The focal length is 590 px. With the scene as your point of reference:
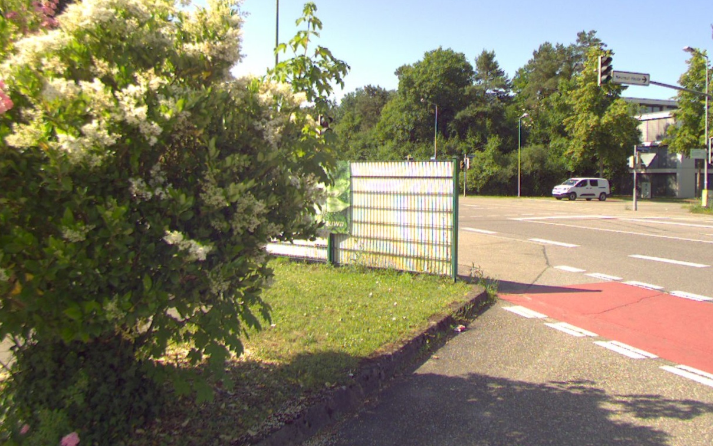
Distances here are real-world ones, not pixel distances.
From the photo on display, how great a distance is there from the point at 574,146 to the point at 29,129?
5360 centimetres

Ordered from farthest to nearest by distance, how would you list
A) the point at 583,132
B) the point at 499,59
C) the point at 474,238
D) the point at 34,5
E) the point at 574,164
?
the point at 499,59
the point at 574,164
the point at 583,132
the point at 474,238
the point at 34,5

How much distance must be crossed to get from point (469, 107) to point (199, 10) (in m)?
60.3

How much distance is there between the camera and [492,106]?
60.9 m

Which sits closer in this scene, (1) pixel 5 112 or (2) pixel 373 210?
(1) pixel 5 112

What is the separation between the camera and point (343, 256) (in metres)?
8.37

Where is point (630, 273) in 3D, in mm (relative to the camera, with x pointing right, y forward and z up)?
(3840, 8427, -665)

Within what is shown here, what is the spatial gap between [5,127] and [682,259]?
32.7 feet

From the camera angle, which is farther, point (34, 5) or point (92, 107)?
point (34, 5)

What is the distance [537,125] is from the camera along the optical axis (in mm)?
61549

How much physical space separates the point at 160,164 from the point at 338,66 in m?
1.48

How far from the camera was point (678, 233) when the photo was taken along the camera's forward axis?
13518 mm

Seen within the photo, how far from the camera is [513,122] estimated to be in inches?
2614

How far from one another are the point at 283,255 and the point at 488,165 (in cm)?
4902

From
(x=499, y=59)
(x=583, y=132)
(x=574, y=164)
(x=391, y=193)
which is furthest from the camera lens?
(x=499, y=59)

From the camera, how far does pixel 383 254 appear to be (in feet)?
26.4

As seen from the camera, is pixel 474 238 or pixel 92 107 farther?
pixel 474 238

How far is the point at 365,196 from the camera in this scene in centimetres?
815

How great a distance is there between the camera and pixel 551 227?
49.7 feet

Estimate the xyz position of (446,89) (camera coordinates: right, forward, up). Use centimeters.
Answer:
(976, 6239, 1378)

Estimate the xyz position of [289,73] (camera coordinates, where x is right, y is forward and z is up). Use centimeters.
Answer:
(-44, 373, 93)

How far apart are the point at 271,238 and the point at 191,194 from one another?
22.0 feet

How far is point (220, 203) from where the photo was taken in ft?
8.68
